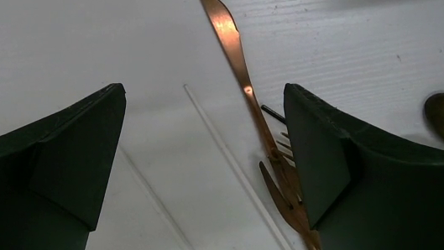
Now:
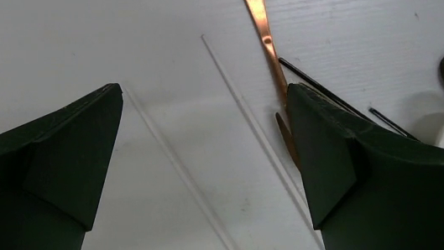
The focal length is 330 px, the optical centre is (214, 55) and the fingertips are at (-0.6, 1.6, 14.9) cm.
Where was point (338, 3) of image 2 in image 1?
[320, 48]
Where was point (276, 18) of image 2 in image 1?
[257, 66]
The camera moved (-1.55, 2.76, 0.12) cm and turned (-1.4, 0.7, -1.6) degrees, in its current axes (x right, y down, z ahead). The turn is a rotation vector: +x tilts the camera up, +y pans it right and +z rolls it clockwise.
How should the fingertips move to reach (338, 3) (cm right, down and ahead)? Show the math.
In image 1: (320, 48)
Lens distortion: small
With the camera's turn undone = (320, 48) rotated by (1.4, -0.7, 1.6) degrees = (316, 43)
Shift in y = 43 - 3 = 40 px
Pixels from centre = 43 - 55 = -12 px
Depth = (focal length * move down - pixels from centre * move ahead) / shift = (330 * 2.76 - (-12) * 0.12) / 40 = (910.8 - (-1.44)) / 40 = 912.24 / 40 = 22.8 cm
Right of the camera = (x - centre x) * depth / focal length = (338 - 214) * 22.8 / 330 = 8.6 cm
Down from the camera = (y - centre y) * depth / focal length = (3 - 55) * 22.8 / 330 = -3.6 cm
From the fingertips = (right, down, depth) - fingertips = (8.6, -3.6, 22.8) - (-0.6, 1.6, 14.9) = (9.2, -5.2, 7.9) cm
Between the fingers? no
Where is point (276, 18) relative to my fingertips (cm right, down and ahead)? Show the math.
In image 1: (257, 66)
Lens distortion: small
With the camera's turn undone = (257, 66) rotated by (1.4, -0.7, 1.6) degrees = (253, 59)
Shift in y = 59 - 18 = 41 px
Pixels from centre = 59 - 55 = 4 px
Depth = (focal length * move down - pixels from centre * move ahead) / shift = (330 * 2.76 - 4 * 0.12) / 41 = (910.8 - 0.48) / 41 = 910.32 / 41 = 22.2 cm
Right of the camera = (x - centre x) * depth / focal length = (276 - 214) * 22.2 / 330 = 4.2 cm
Down from the camera = (y - centre y) * depth / focal length = (18 - 55) * 22.2 / 330 = -2.5 cm
From the fingertips = (right, down, depth) - fingertips = (4.2, -2.5, 22.2) - (-0.6, 1.6, 14.9) = (4.8, -4.1, 7.3) cm
Between the fingers? no
